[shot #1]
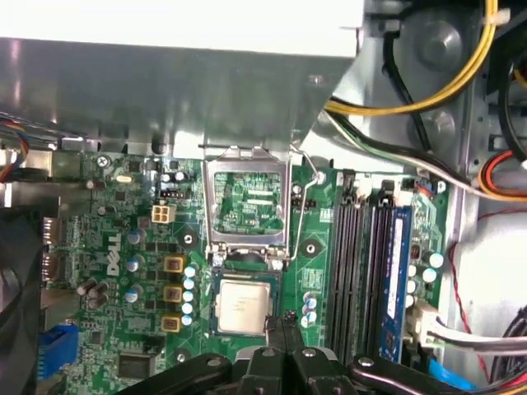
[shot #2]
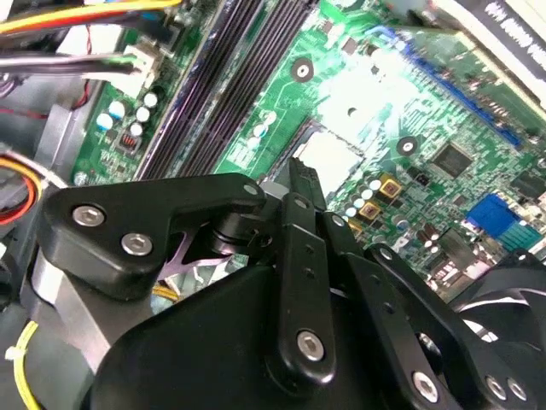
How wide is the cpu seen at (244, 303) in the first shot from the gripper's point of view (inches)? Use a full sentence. In reality, the cpu seen at (244, 303) in the first shot is 1.3 inches wide.
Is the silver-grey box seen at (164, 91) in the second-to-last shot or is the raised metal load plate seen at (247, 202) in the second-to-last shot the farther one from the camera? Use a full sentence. Between the raised metal load plate seen at (247, 202) in the second-to-last shot and the silver-grey box seen at (164, 91) in the second-to-last shot, the one that lies farther from the camera is the raised metal load plate.
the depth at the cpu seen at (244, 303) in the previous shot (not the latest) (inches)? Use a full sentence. From the lens, the cpu seen at (244, 303) in the previous shot (not the latest) is about 7.7 inches away.
